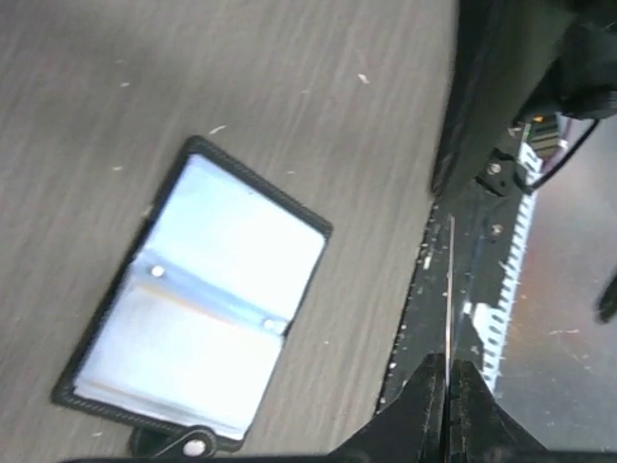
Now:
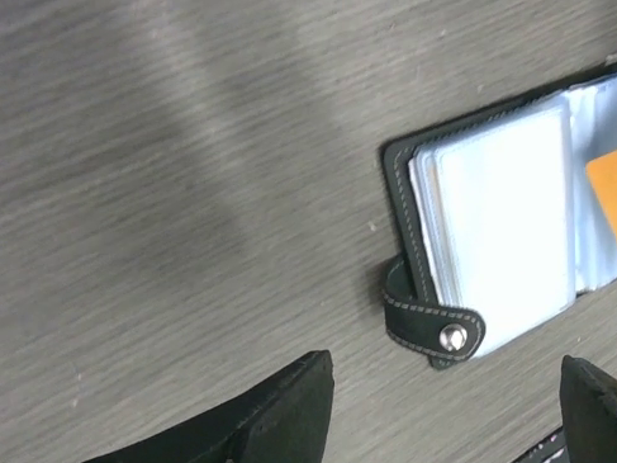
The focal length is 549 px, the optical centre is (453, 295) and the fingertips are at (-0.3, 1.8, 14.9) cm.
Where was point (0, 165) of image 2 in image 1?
out of view
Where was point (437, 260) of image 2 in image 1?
[155, 413]
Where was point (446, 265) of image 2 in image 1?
[163, 408]
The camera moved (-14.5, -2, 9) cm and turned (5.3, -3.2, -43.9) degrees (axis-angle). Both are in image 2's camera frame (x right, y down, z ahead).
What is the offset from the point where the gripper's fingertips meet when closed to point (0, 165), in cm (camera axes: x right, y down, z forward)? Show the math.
In image 1: out of view, so can't triangulate
Depth ≈ 13.1 cm
Right of the camera ≈ -11.0 cm
Down from the camera ≈ -3.1 cm
From the fingertips = (right, down, depth) − fingertips = (-11.0, -3.1, 13.1) − (-0.3, 1.8, 14.9) = (-10.7, -4.9, -1.8) cm
Between the fingers? no
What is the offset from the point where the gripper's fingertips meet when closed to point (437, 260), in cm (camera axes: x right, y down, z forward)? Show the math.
In image 1: (155, 413)
Lens distortion: small
With the camera's turn undone = (155, 413) rotated by (-5.3, 3.2, 43.9) degrees = (173, 233)
Disparity in x = 173 − 437 = -264 px
Pixels from centre = 173 − 453 = -280 px
Depth = (focal length × move right − pixels from centre × move ahead) ÷ disparity = (549 × (-14.5) − (-280) × 9) ÷ (-264) = (-7960.5 − (-2520)) ÷ (-264) = -5440.5 ÷ (-264) = 20.6 cm
Right of the camera = (x − centre x) × depth ÷ focal length = (437 − 453) × 20.6 ÷ 549 = -0.6 cm
Down from the camera = (y − centre y) × depth ÷ focal length = (260 − 295) × 20.6 ÷ 549 = -1.3 cm
From the fingertips = (right, down, depth) − fingertips = (-0.6, -1.3, 20.6) − (-0.3, 1.8, 14.9) = (-0.3, -3.1, 5.7) cm
Between the fingers? no
